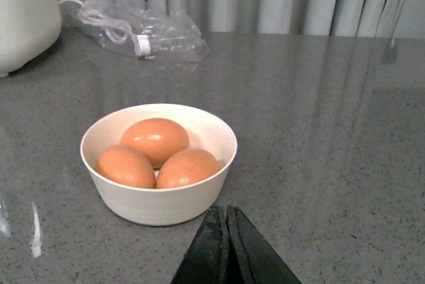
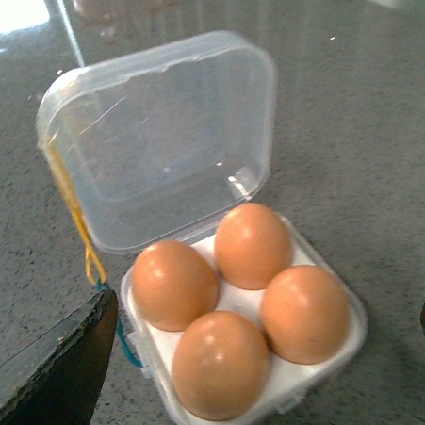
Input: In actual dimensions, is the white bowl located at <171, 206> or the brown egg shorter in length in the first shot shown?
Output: The brown egg
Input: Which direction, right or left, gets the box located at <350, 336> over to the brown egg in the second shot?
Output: Left
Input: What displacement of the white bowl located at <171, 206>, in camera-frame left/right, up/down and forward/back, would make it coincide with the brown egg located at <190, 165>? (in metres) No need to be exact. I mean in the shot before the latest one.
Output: 0.01 meters right, 0.03 meters up and 0.01 meters forward
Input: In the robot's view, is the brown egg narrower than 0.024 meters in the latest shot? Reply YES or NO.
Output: NO
